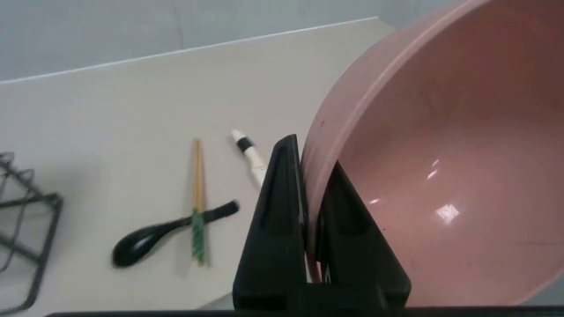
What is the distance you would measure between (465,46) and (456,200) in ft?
0.26

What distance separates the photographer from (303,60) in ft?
2.30

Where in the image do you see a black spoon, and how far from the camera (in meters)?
[136,247], 0.333 meters

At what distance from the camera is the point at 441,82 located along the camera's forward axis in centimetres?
12.7

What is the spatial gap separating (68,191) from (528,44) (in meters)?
0.49

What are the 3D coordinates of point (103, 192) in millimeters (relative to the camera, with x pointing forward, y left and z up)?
(403, 249, -43)

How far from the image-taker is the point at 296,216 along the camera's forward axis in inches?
3.09

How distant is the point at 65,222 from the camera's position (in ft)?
1.20

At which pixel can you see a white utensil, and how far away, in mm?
(249, 155), 460 mm

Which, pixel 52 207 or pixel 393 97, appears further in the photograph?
pixel 52 207

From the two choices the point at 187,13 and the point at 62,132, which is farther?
the point at 187,13

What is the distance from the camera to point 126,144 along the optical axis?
47.1 cm

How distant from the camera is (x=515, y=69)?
121 millimetres

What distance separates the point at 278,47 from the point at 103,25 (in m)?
0.39

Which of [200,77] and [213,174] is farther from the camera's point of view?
[200,77]

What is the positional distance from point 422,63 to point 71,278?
394 millimetres

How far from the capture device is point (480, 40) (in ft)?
0.37

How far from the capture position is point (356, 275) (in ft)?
0.21

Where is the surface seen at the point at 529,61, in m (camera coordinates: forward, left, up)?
(0.117, -0.102, 0.042)
